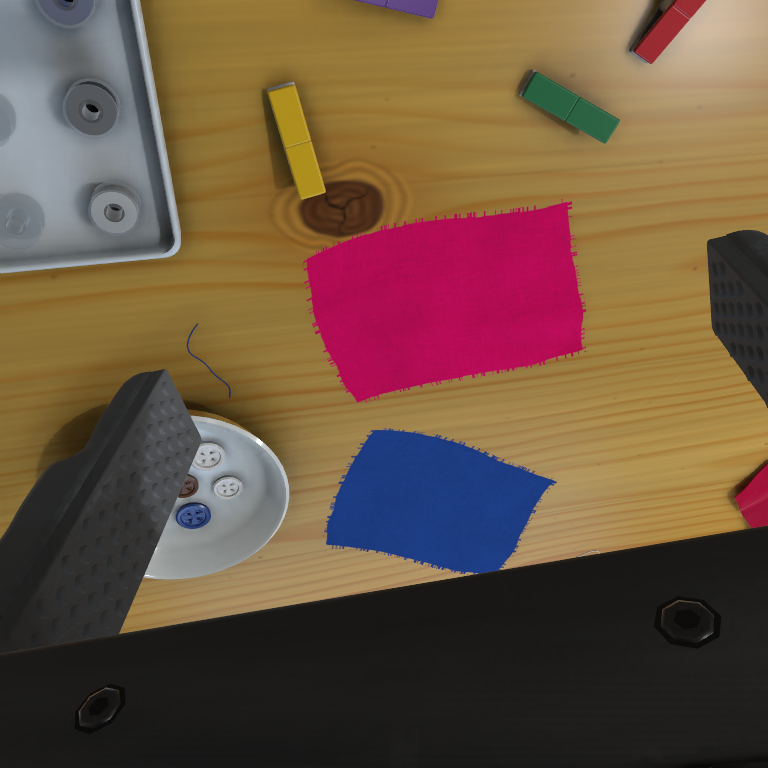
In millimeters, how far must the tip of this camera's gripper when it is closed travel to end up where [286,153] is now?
193

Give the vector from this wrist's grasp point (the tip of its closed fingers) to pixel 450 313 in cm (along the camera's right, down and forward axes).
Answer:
(2.6, -3.0, 23.8)

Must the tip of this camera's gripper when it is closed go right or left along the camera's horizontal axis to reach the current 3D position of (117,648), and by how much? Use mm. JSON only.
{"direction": "left", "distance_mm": 35}

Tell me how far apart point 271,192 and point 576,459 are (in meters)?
0.27

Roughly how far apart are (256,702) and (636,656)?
31 mm

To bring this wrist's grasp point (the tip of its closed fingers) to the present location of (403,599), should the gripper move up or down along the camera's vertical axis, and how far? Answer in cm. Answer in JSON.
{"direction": "down", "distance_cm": 2.7}

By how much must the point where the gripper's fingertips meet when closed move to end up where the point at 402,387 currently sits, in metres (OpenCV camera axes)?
(0.001, 0.009, 0.259)

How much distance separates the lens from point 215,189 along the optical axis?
1.075 ft

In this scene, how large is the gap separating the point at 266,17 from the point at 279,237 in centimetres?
9.4

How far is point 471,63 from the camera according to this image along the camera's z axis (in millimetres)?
321

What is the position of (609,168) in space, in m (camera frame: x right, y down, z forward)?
(0.112, -0.107, 0.364)

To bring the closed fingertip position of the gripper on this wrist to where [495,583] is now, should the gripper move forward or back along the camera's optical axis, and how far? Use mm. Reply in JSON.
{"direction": "back", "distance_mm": 88}

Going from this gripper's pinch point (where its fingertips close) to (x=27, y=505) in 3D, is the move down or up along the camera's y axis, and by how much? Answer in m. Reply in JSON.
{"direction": "down", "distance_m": 0.028}

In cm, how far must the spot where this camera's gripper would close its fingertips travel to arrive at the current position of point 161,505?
6.2

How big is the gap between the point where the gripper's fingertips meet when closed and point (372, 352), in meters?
0.24

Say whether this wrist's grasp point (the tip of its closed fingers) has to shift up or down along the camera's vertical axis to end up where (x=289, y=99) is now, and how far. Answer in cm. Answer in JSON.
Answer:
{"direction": "up", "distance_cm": 11.2}

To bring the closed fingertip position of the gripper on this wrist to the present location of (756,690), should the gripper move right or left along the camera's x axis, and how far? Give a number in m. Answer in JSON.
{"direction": "right", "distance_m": 0.016}

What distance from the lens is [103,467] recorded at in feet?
0.42

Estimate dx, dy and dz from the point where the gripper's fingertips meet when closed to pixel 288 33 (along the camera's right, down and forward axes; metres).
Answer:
(-0.048, -0.135, 0.146)

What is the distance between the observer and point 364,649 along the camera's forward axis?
6.2 cm
